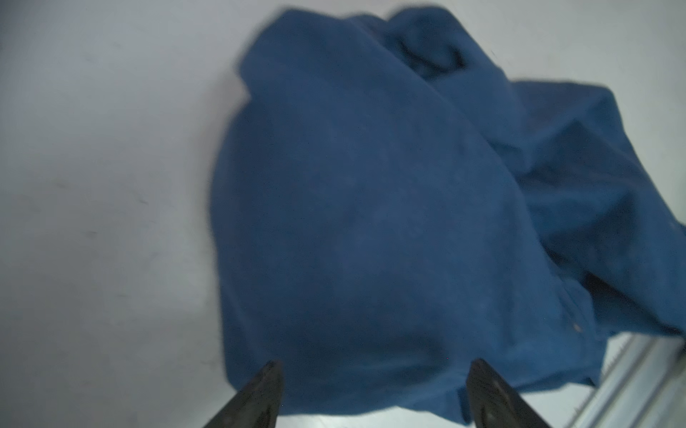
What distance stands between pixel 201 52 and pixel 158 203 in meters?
0.097

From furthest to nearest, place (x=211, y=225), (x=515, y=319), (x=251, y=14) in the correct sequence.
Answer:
(x=251, y=14) → (x=211, y=225) → (x=515, y=319)

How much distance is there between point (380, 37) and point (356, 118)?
71 millimetres

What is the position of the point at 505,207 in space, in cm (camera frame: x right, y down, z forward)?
(7.3, -0.8, 11.7)

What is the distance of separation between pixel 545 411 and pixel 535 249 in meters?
0.147

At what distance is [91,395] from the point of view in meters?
0.134

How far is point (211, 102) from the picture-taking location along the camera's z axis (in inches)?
6.16

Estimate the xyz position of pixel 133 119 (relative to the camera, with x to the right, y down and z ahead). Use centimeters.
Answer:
(-13.7, -6.1, 14.8)

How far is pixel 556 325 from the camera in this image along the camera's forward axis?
0.119 metres

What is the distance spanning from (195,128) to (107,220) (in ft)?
0.235

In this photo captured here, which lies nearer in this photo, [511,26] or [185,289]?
[185,289]

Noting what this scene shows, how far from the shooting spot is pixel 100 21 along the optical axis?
0.149 m

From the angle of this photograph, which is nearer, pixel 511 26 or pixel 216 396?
pixel 216 396

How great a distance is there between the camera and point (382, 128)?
114mm

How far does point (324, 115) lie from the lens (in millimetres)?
113

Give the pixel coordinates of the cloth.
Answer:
(371,207)

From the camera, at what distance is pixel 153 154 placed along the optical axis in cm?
14.8

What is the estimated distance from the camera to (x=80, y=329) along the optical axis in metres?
0.135
